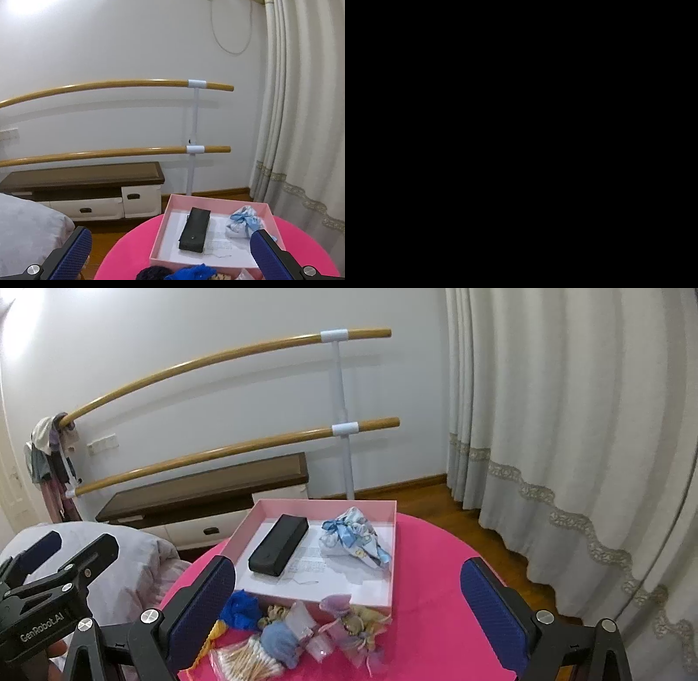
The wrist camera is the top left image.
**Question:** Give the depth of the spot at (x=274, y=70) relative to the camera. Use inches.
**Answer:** 53.1in.

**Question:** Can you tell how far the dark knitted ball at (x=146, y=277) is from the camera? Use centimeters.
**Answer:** 28.8cm, roughly.

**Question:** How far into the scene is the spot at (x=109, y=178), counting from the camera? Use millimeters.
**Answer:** Close to 1333mm.

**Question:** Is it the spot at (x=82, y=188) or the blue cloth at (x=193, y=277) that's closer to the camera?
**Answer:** I'd say the blue cloth at (x=193, y=277).

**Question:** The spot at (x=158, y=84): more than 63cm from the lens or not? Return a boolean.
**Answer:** True

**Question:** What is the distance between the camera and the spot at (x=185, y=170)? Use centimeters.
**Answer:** That's 181.3cm.

